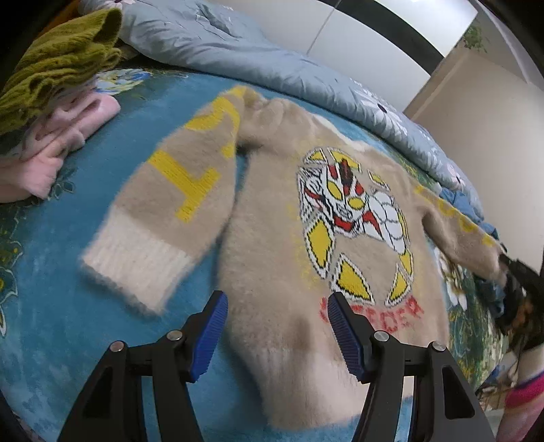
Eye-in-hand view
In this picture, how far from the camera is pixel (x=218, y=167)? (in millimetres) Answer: 175 millimetres
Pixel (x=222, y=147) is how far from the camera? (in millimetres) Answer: 176 millimetres
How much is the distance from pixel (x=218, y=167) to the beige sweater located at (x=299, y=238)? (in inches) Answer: 3.9 inches
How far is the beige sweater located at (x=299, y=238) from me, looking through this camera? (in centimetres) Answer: 19.6 centimetres
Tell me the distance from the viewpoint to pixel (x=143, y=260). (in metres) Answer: 0.126 metres
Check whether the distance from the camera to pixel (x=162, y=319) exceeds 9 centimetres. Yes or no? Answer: yes
